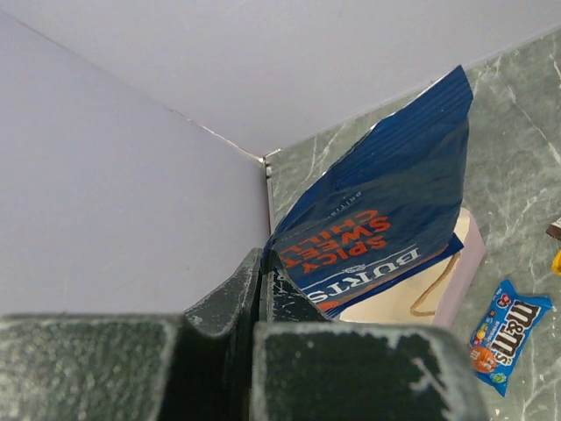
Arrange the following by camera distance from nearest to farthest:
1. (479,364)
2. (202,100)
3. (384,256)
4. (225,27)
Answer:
(384,256), (479,364), (225,27), (202,100)

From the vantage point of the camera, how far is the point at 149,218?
0.49 meters

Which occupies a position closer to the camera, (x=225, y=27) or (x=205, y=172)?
(x=225, y=27)

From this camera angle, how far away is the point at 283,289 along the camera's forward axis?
9.4 centimetres

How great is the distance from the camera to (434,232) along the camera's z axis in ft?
0.60

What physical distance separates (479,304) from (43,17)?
67.6 cm

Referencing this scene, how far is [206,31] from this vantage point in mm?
465

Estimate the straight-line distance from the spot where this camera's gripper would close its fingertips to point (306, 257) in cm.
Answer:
2.1

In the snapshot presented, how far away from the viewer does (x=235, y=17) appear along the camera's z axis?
451 mm

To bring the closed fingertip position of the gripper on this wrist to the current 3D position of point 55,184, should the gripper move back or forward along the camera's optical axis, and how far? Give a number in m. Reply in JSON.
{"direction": "forward", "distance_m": 0.248}

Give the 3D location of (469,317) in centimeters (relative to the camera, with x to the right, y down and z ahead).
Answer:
(25.9, 14.2, 46.4)

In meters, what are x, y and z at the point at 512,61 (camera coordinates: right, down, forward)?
(0.355, -0.230, 0.518)

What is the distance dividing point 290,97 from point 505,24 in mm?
336

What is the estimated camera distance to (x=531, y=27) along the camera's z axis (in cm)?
50.1

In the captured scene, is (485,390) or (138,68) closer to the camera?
(485,390)

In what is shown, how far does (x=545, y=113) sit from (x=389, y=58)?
9.18 inches

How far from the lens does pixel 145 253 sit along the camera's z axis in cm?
47.2

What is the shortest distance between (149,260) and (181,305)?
0.08 m

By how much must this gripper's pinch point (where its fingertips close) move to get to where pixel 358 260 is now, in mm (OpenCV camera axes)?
(40, 7, 31)

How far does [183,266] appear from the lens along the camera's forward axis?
51.9 cm

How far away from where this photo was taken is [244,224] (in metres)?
0.67

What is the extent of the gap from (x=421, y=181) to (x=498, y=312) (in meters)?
0.37

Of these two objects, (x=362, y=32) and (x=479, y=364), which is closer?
(x=479, y=364)

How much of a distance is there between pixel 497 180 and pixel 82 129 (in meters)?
0.57

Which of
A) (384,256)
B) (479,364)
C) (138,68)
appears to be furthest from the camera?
(138,68)

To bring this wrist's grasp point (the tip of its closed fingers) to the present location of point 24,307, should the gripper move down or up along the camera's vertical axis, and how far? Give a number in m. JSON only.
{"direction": "down", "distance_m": 0.075}

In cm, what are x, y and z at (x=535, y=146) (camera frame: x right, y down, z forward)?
(35.5, -9.3, 47.2)
